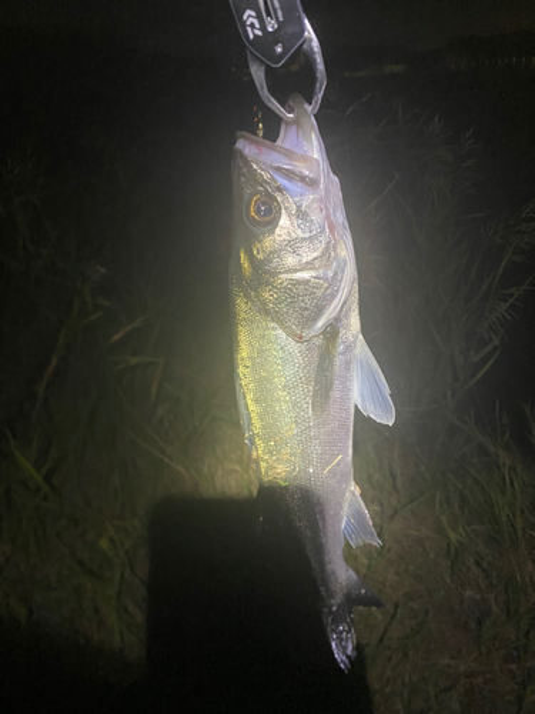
Looking at this photo, what's the depth of the fish at (301, 352)? -> 30.9 centimetres
Please tell me the depth of pixel (273, 252) as seen from the camera. -> 30.2 centimetres
Say the depth of pixel (258, 0). -> 25.6 centimetres
How far is the fish at (301, 352) located from pixel (264, 0)? -> 21.1 centimetres
I need to know: is pixel (264, 0) over 16 centimetres from the camera? Write 1 for yes and 0 for no. -> 1
Distance of pixel (334, 396) from the lens? -> 31.0 centimetres
